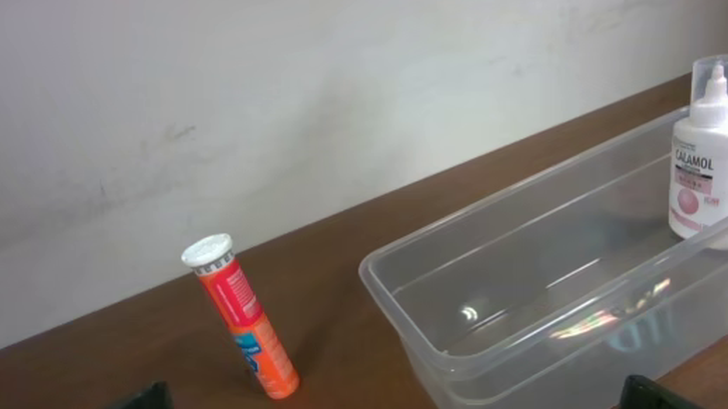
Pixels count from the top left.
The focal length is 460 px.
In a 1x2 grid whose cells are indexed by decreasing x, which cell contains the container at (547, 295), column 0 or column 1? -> column 0
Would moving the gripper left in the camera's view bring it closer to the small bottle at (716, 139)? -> no
